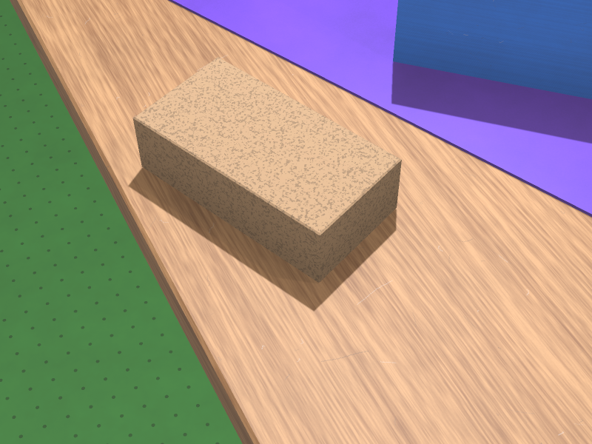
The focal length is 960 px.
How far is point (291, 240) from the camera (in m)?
0.462
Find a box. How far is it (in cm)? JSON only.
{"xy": [268, 166], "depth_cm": 47.1}
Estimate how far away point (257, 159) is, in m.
0.474
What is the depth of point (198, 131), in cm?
48.8
